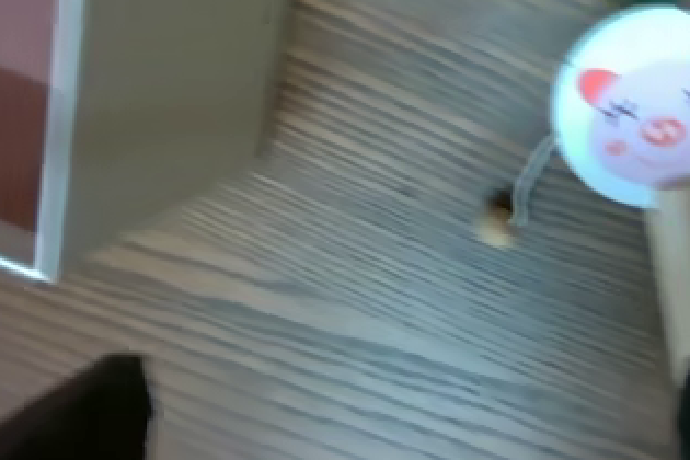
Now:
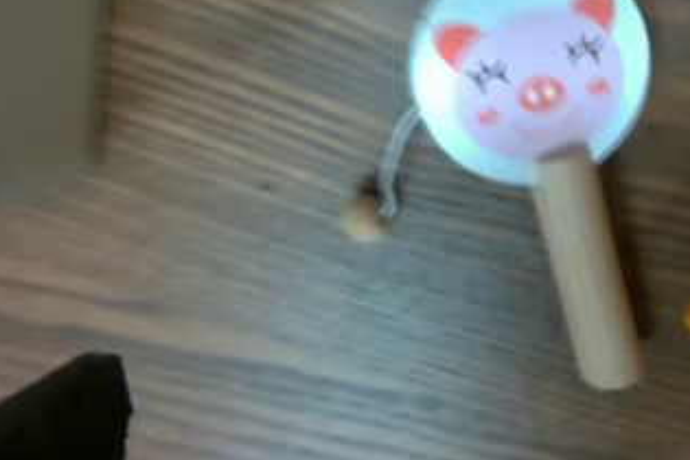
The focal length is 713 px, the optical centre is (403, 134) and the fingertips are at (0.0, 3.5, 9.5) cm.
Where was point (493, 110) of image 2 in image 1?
[621, 142]
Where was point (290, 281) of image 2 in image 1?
[420, 276]
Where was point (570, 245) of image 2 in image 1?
[678, 264]
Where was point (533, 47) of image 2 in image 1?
[659, 91]
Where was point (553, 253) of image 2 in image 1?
[661, 269]
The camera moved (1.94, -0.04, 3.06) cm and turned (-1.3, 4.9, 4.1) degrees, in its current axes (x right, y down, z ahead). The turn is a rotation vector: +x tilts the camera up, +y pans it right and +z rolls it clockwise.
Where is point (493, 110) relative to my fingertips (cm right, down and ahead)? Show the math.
In image 1: (621, 142)
Lens distortion: small
Corrected for the turn = (621, 142) rotated by (1.3, -4.9, -4.1) degrees = (555, 113)
Shift in x = 555 − 493 = 62 px
Pixels from centre = 555 − 403 = 152 px
Depth = (focal length × move right − pixels from centre × move ahead) ÷ shift = (713 × 1.94 − 152 × 3.06) ÷ 62 = (1383.22 − 465.12) ÷ 62 = 918.1 ÷ 62 = 14.8 cm
Right of the camera = (x − centre x) × depth ÷ focal length = (493 − 403) × 14.8 ÷ 713 = 1.9 cm
Down from the camera = (y − centre y) × depth ÷ focal length = (110 − 134) × 14.8 ÷ 713 = -0.5 cm
From the fingertips = (right, down, depth) − fingertips = (1.9, -0.5, 14.8) − (0.0, 3.5, 9.5) = (1.9, -4.0, 5.3) cm
Is that point where the fingertips would close? no
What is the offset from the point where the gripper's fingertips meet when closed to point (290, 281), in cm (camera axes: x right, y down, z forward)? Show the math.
In image 1: (420, 276)
Lens distortion: small
Corrected for the turn = (420, 276) rotated by (1.3, -4.9, -4.1) degrees = (369, 260)
Shift in x = 369 − 290 = 79 px
Pixels from centre = 369 − 403 = -34 px
Depth = (focal length × move right − pixels from centre × move ahead) ÷ shift = (713 × 1.94 − (-34) × 3.06) ÷ 79 = (1383.22 − (-104.04)) ÷ 79 = 1487.26 ÷ 79 = 18.8 cm
Right of the camera = (x − centre x) × depth ÷ focal length = (290 − 403) × 18.8 ÷ 713 = -3.0 cm
Down from the camera = (y − centre y) × depth ÷ focal length = (281 − 134) × 18.8 ÷ 713 = 3.9 cm
From the fingertips = (right, down, depth) − fingertips = (-3.0, 3.9, 18.8) − (0.0, 3.5, 9.5) = (-3.0, 0.4, 9.3) cm
Is that point where the fingertips would close? no
